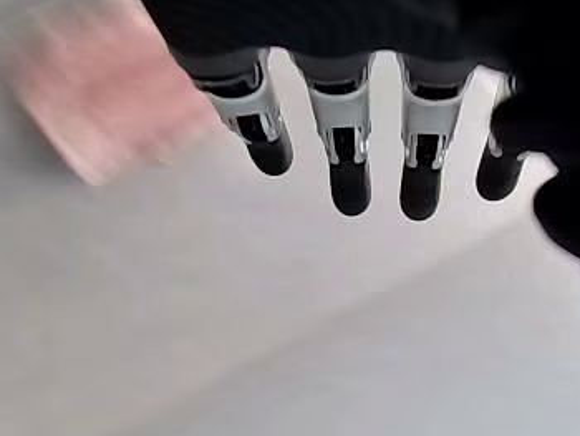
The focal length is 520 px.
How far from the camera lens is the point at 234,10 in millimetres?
84

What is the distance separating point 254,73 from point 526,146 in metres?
0.089

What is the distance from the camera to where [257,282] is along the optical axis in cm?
122.2

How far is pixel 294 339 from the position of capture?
1239 millimetres

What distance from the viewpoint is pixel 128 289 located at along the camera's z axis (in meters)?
1.165

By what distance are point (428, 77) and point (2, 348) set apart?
121.8 centimetres

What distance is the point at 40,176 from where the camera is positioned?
1.052 metres

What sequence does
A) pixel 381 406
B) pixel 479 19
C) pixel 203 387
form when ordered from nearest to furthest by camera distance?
1. pixel 479 19
2. pixel 381 406
3. pixel 203 387

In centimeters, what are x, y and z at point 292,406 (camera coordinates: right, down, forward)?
(0.0, 37.8, 101.3)

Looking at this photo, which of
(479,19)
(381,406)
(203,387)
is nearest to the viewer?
(479,19)

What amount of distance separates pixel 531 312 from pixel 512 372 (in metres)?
0.175

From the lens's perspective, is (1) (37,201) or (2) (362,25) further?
(1) (37,201)

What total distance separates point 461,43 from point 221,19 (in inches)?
1.51

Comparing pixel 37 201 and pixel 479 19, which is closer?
pixel 479 19

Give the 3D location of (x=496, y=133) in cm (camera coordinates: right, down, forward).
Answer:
(2.9, -1.2, 7.2)

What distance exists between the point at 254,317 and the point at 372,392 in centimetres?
38.8

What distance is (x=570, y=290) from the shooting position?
1.011 metres

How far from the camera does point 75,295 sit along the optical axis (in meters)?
1.145

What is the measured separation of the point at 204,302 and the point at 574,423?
81.6 centimetres

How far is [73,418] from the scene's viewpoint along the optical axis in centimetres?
123.3

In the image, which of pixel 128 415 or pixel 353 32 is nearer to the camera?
pixel 353 32

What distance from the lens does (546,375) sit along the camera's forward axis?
0.837 meters

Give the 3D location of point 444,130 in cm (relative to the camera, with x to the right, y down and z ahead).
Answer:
(5.1, -2.9, 16.9)
